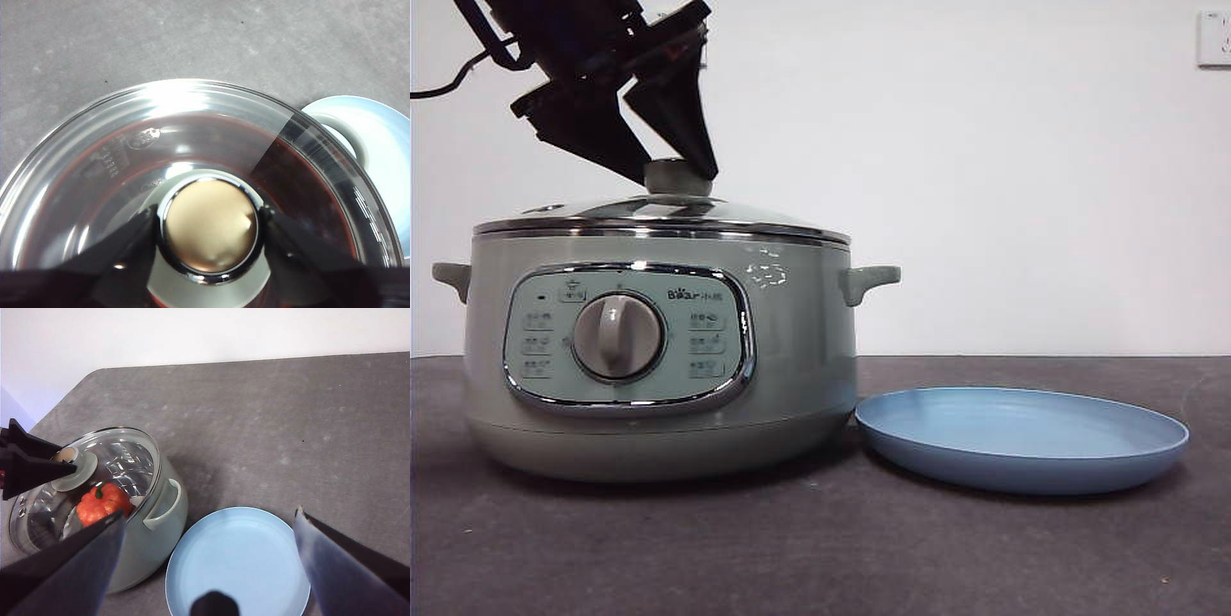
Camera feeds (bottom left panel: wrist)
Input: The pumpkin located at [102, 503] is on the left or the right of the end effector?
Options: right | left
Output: left
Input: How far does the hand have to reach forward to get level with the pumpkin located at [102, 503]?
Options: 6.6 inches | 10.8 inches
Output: 10.8 inches
